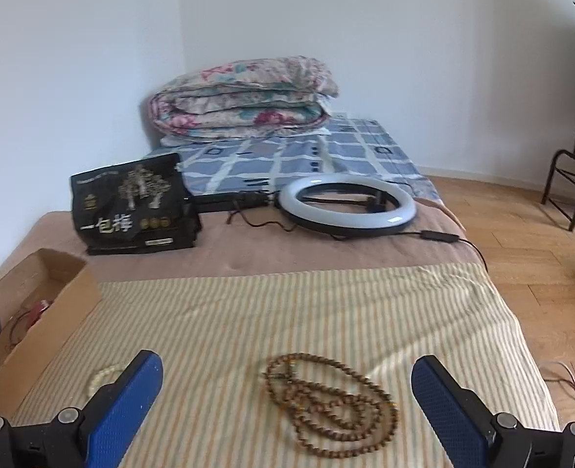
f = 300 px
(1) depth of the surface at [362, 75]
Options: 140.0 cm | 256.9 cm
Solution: 140.0 cm
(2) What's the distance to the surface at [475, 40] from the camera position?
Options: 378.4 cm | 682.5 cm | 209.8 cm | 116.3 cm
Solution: 116.3 cm
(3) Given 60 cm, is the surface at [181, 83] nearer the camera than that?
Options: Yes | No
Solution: No
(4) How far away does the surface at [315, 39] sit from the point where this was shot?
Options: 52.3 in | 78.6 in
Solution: 52.3 in
